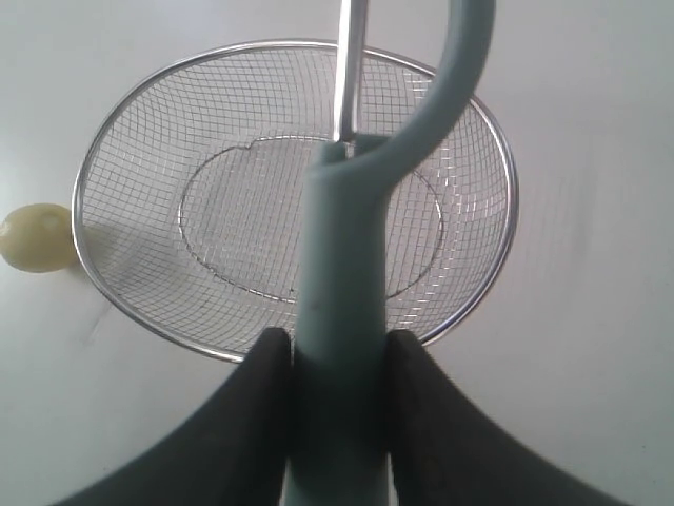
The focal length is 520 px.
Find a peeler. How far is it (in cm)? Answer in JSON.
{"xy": [341, 306], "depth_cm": 10.1}
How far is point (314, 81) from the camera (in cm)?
38.1
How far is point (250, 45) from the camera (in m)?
0.368
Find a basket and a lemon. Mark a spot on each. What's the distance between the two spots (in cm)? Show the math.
Basket: at (482, 289), depth ≈ 27.1 cm
Lemon: at (38, 238), depth ≈ 40.1 cm
Offset in the image plane ≈ 30.5 cm
Depth offset = 40.1 − 27.1 = 13.0 cm
Total distance = √(offset in the image plane² + depth offset²) = √(30.5² + 13.0²) = 33.2 cm
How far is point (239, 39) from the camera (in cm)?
46.8
